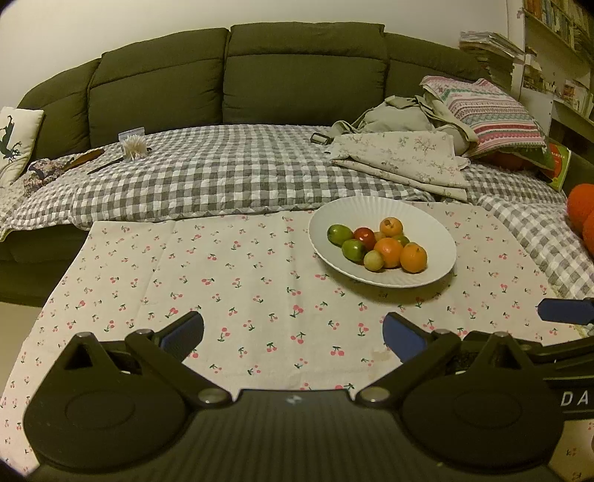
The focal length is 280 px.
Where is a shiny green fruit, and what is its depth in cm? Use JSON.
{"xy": [339, 233], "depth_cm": 36.9}
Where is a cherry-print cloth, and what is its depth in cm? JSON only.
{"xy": [285, 322], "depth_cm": 30.3}
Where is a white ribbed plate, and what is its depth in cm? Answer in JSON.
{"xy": [355, 211], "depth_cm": 44.0}
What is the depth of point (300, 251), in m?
0.400
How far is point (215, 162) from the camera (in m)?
0.509
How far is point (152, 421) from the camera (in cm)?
4.6
